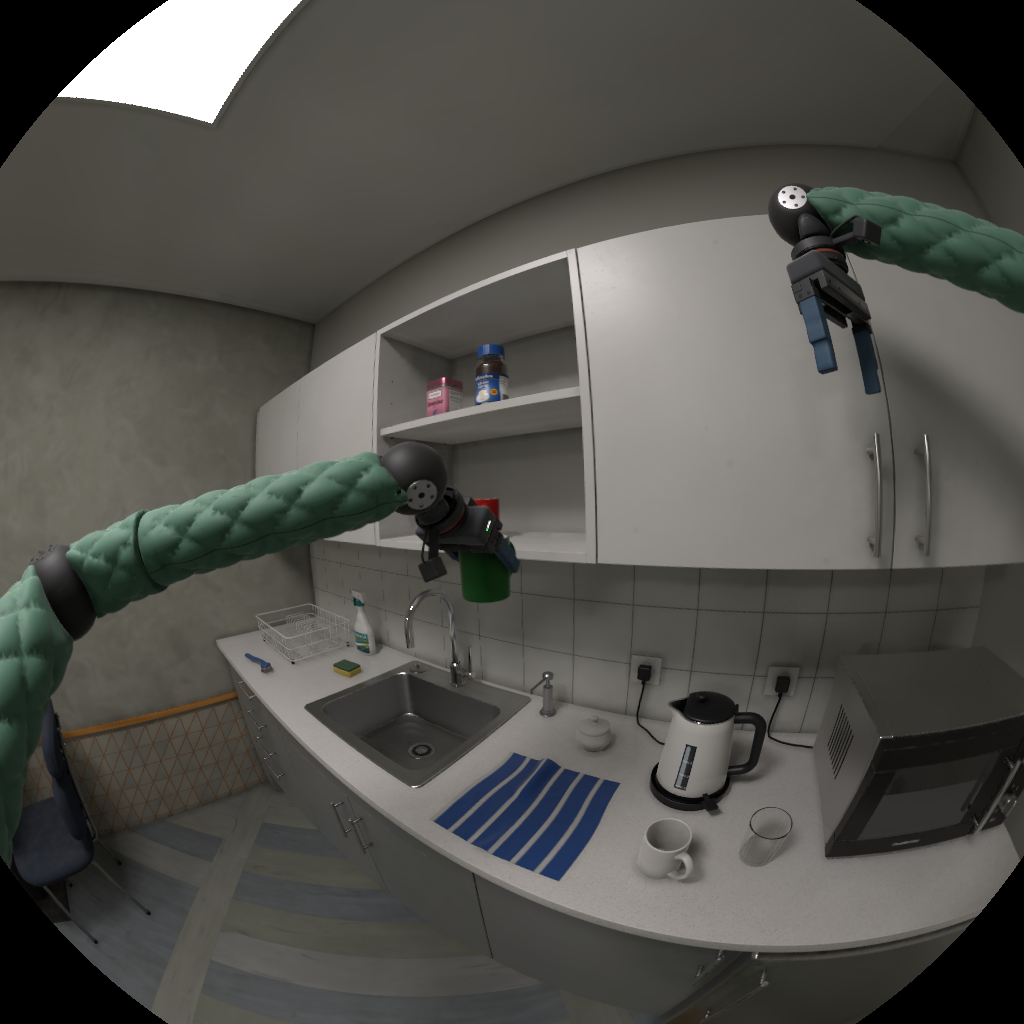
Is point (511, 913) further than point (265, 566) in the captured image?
No

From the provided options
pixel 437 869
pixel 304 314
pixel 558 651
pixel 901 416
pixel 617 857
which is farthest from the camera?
pixel 304 314

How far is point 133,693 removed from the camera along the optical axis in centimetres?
89.7

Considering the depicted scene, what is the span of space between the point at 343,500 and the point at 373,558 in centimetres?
121.1

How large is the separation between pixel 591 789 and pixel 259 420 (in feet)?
6.26

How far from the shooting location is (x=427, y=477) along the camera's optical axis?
400 mm

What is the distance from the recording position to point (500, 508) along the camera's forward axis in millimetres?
1078

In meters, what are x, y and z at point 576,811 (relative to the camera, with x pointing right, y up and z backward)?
(0.129, -0.600, -0.568)

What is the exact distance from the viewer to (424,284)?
49.81 inches

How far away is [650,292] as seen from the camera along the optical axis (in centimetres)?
52.3

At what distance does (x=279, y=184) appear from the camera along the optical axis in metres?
0.70

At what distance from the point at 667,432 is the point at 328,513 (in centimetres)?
48.5

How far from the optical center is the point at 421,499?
0.41 metres

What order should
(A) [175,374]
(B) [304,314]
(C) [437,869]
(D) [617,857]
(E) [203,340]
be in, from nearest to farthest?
(D) [617,857], (C) [437,869], (A) [175,374], (E) [203,340], (B) [304,314]

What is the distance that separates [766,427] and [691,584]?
19.00 inches

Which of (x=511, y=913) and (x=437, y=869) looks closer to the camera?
(x=511, y=913)

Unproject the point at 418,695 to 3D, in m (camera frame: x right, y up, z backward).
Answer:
(-0.339, -0.664, -1.206)

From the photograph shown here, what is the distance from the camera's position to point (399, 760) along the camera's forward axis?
939mm

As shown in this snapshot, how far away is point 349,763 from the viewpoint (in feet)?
2.30

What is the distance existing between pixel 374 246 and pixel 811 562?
5.655 feet

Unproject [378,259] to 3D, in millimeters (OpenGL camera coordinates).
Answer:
(-581, 1099, -1286)

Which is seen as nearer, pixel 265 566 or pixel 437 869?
pixel 437 869

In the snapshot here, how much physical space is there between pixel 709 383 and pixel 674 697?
787mm
